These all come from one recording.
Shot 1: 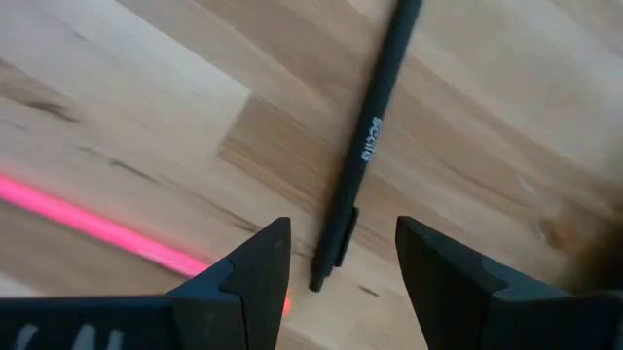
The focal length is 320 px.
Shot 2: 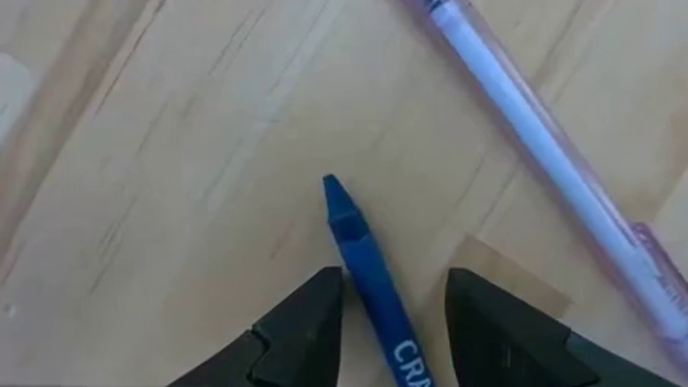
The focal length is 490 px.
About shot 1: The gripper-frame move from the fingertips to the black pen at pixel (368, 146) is 1cm to the right, 2cm up and 3cm forward.
